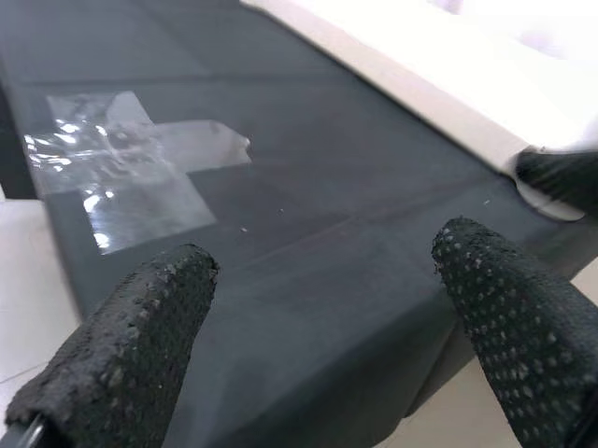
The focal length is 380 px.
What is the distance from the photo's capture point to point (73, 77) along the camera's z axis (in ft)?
0.977

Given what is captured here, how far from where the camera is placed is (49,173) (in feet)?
0.711

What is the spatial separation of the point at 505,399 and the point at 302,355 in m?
0.108

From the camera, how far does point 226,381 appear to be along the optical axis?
0.154m

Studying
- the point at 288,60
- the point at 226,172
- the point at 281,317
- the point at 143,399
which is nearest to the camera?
the point at 143,399

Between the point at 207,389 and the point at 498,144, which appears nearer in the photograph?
the point at 207,389

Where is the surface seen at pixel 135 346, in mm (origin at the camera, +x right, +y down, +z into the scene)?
(-26, 19, 60)

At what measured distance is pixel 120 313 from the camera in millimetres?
64

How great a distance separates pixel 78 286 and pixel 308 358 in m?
0.108

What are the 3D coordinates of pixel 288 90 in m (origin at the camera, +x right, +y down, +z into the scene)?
(-0.013, -0.130, 0.370)

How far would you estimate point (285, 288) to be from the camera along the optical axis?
195 millimetres

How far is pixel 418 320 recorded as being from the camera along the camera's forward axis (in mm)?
204

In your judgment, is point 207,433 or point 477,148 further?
point 477,148

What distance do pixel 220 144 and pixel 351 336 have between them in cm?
16.8

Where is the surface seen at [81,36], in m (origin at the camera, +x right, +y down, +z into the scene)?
(-0.206, -0.175, 0.356)

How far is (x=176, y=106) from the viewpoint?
30.0 centimetres

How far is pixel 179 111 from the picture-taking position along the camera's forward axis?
0.297m

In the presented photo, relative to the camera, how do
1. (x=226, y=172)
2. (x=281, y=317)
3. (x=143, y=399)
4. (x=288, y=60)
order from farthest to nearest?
(x=288, y=60) → (x=226, y=172) → (x=281, y=317) → (x=143, y=399)

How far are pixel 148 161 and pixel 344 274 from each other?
14.3 cm

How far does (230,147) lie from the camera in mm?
277

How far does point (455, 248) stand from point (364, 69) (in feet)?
1.145

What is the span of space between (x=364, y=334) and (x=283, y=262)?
5.6 cm

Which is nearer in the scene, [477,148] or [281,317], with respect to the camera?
[281,317]
